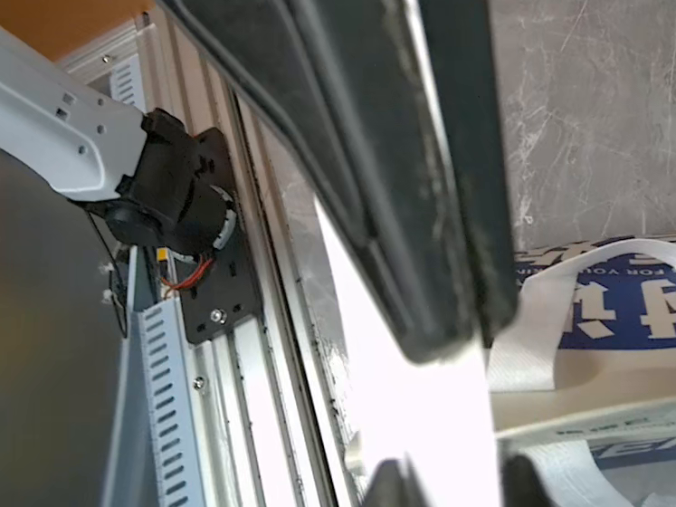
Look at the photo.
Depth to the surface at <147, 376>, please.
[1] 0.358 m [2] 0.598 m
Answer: [2]
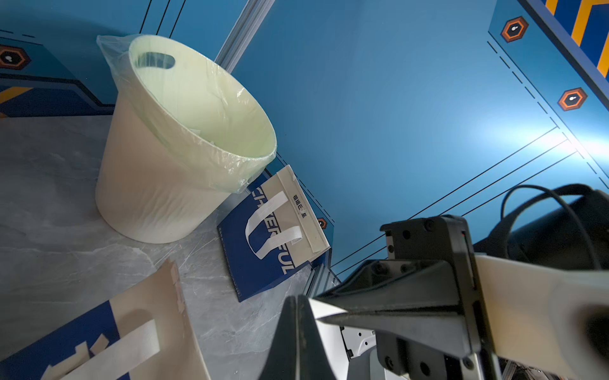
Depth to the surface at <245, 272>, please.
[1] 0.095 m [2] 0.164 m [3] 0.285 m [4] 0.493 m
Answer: [4]
